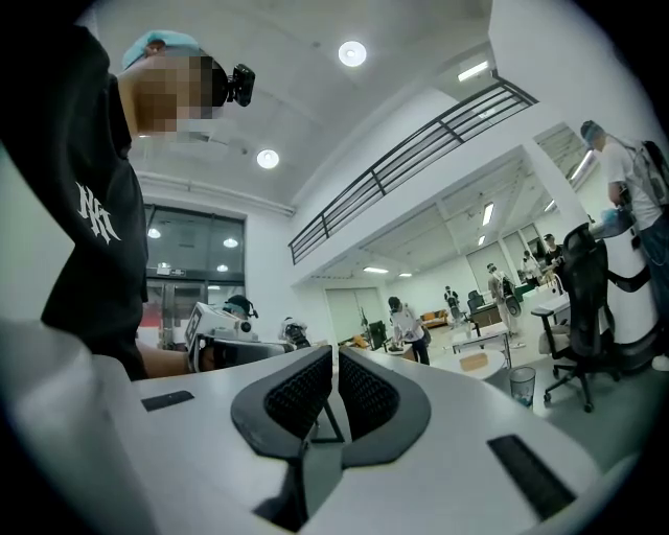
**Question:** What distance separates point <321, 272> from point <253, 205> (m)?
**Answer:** approximately 2.82 m

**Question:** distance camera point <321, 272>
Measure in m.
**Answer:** approximately 4.52 m

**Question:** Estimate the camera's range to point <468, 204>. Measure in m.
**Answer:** approximately 2.58 m

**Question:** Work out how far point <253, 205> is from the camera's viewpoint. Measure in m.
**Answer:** approximately 4.12 m

